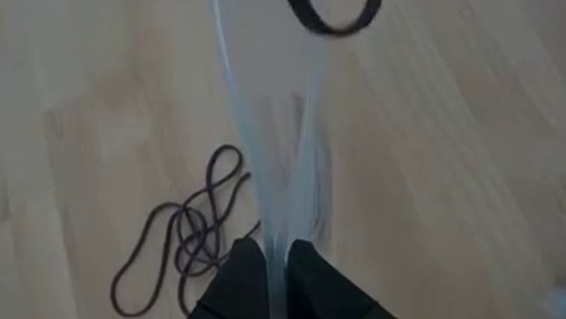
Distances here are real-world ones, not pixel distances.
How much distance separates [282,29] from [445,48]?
0.090 m

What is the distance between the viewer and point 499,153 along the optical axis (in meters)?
0.254

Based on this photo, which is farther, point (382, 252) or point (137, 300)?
point (137, 300)

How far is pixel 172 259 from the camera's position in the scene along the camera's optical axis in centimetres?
28.7

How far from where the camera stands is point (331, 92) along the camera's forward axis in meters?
0.285

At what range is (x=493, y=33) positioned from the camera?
0.882ft

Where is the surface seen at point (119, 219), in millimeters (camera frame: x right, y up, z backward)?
(-106, -39, -303)

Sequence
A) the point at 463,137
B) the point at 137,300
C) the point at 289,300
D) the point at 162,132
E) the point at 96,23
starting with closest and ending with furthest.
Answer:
the point at 289,300 < the point at 463,137 < the point at 137,300 < the point at 162,132 < the point at 96,23

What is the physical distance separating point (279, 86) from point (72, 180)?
158 millimetres

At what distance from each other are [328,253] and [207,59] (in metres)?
0.145

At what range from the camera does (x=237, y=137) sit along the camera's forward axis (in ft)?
0.965

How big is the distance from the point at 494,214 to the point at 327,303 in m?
0.200

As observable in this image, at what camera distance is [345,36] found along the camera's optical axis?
0.291 metres

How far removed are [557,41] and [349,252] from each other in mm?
146

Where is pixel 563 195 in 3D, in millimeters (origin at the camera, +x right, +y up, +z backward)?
(129, -17, -242)

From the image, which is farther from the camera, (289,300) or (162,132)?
(162,132)

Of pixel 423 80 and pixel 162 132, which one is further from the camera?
pixel 162 132

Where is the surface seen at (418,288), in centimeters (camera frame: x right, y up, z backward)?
(6.6, -6.4, -24.8)

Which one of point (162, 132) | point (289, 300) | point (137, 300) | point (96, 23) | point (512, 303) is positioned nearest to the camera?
point (289, 300)

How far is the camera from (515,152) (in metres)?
0.252

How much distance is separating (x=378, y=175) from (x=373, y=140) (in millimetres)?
20

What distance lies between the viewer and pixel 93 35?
345 mm

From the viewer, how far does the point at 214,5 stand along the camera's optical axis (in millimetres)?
320
